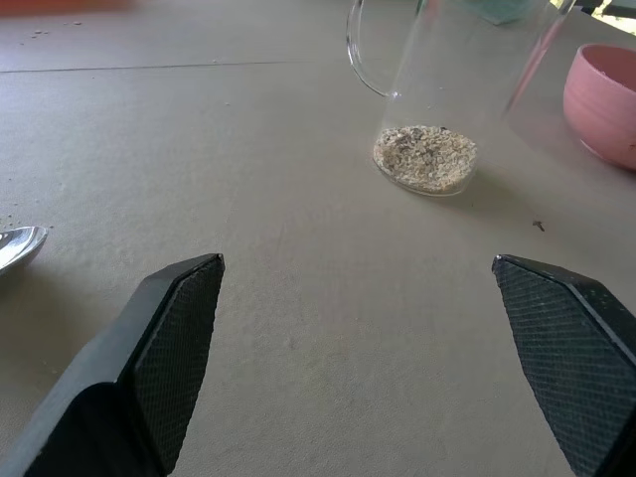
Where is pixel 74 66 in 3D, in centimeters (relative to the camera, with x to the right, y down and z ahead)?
(-15.5, -11.1, 24.2)

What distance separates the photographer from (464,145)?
234 millimetres

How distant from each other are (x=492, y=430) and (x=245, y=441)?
8.1 cm

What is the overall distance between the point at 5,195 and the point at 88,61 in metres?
0.133

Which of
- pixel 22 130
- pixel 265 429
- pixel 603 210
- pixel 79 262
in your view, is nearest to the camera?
pixel 265 429

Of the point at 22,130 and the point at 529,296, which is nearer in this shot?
the point at 529,296

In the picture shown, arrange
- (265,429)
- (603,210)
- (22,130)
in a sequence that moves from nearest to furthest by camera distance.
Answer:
(265,429) < (22,130) < (603,210)

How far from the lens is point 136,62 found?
0.854 ft

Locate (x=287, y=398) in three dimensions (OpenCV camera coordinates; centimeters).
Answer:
(-1.1, 5.1, 12.6)

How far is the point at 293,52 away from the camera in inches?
12.49

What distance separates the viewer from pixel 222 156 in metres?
0.207

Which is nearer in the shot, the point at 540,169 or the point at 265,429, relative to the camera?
the point at 265,429

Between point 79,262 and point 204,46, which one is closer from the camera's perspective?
point 79,262

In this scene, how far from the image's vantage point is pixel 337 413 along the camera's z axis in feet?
0.415

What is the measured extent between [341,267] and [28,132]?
0.169 metres

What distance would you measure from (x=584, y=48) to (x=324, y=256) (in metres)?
0.295

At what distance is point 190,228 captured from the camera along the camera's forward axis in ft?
0.551

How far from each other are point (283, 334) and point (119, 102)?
174 millimetres

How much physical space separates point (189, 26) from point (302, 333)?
0.949ft

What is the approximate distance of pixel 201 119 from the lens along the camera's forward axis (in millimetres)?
227

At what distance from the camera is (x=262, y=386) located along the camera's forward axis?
0.128 metres

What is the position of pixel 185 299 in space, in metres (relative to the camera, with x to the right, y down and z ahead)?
(-0.026, 0.011, 0.076)

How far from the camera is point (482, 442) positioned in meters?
0.127
